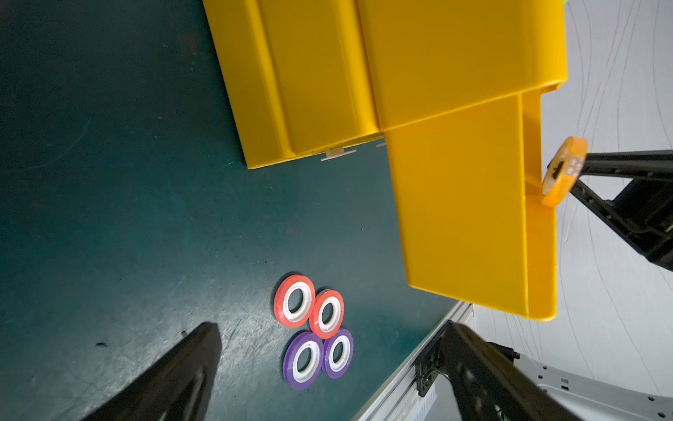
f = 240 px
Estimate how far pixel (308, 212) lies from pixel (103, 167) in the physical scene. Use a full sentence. Pixel (103, 167) and pixel (308, 212) are 177 mm apart.
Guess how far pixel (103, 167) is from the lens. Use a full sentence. The depth of pixel (103, 167) is 156 mm.
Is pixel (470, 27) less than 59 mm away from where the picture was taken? no
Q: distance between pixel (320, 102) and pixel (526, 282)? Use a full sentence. The segment joining pixel (320, 102) and pixel (526, 282) has a length of 137 mm.
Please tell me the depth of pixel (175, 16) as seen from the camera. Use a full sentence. The range from the camera to pixel (175, 16) is 189 mm.
